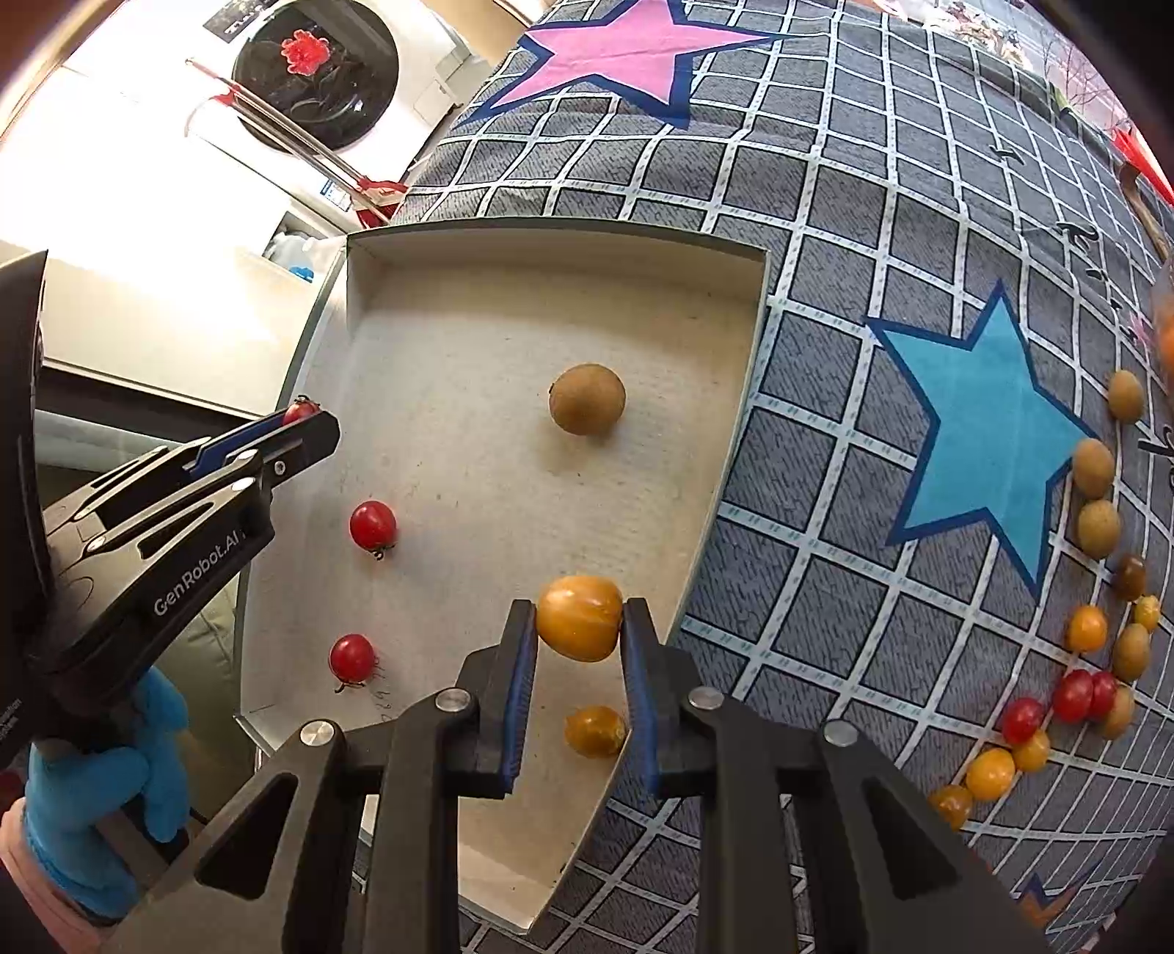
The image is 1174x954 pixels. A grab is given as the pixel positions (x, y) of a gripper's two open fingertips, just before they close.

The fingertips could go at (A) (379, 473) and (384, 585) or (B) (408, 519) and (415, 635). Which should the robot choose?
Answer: A

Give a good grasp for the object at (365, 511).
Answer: [[373, 481], [395, 578]]

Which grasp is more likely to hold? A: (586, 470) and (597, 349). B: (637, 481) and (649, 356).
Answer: A

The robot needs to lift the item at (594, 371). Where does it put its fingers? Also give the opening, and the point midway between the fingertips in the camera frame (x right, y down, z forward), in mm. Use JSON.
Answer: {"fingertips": [[548, 451], [641, 363]], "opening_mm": 49, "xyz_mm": [7, -36, 169]}

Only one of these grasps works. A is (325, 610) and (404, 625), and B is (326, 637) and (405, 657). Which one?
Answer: B

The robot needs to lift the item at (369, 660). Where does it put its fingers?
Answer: [[337, 616], [393, 698]]

